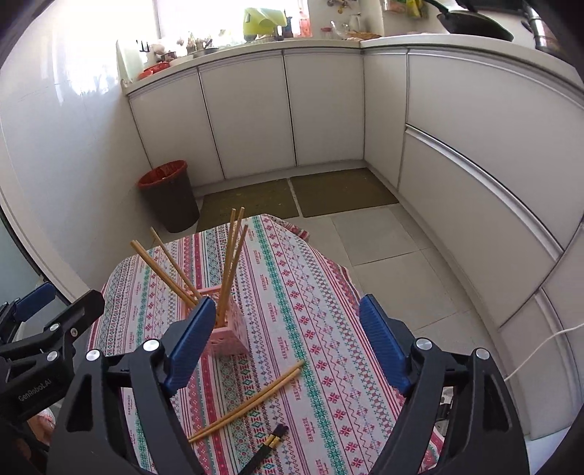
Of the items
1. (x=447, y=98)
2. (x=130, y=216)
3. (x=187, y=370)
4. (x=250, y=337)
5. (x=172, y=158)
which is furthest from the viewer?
(x=172, y=158)

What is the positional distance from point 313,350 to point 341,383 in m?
0.069

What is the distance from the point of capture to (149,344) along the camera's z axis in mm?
69

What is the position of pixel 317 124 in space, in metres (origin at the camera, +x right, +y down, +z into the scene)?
(0.151, -0.598, 1.042)

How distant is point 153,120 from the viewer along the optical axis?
2.830 feet

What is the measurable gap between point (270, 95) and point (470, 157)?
0.881 m

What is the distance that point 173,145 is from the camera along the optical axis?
98.2 centimetres

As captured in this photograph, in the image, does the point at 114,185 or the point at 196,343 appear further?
the point at 114,185

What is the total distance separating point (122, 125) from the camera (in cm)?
73.3

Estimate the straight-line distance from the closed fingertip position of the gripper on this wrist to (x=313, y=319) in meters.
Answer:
0.256

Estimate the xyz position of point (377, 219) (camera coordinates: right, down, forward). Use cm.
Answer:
(38.9, -9.7, 92.9)

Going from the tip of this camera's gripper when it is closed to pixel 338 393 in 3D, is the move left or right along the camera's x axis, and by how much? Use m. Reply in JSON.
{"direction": "right", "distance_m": 0.071}

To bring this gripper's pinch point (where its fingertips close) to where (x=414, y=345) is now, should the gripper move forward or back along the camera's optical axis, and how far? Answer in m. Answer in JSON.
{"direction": "back", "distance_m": 0.058}

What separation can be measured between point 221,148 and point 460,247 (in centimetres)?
113.8

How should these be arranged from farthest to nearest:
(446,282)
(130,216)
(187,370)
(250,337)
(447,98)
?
(130,216), (446,282), (447,98), (250,337), (187,370)

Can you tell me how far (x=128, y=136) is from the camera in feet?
2.598

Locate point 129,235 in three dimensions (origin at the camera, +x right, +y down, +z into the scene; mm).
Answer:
(-682, -25, 791)

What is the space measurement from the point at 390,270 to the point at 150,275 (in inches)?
29.00

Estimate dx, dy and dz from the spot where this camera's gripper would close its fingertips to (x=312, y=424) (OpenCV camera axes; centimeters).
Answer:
(3.2, 21.8, 10.6)

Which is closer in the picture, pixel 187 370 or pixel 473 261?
pixel 187 370

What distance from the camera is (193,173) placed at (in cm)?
111.6

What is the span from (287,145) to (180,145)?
1.840 ft

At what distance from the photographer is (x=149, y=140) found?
92.7cm

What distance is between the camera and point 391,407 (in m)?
0.230

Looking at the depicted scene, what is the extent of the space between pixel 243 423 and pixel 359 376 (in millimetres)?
186

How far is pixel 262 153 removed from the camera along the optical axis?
1.116 meters

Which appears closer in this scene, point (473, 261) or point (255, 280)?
point (255, 280)
